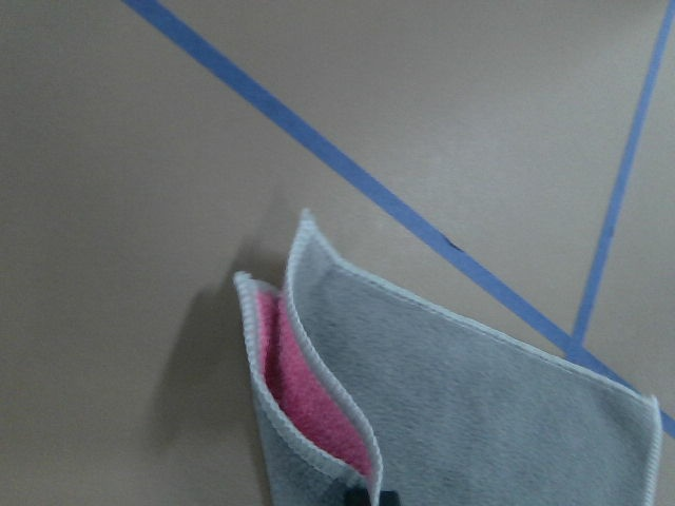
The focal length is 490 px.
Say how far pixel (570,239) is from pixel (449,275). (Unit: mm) 99 millimetres.
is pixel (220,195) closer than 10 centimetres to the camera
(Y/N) N.
